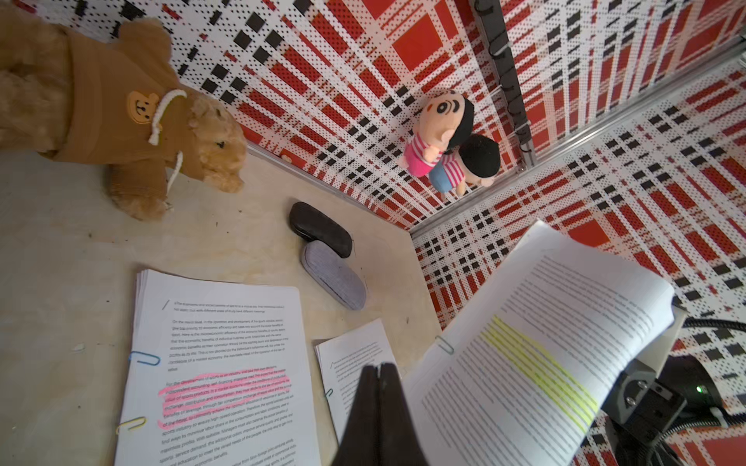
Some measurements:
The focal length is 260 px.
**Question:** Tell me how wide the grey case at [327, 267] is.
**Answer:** around 2.3 inches

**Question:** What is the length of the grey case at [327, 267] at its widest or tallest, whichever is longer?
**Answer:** around 6.3 inches

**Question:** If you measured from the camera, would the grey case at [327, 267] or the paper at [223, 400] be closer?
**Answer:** the paper

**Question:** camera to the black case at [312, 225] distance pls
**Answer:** around 19.5 inches

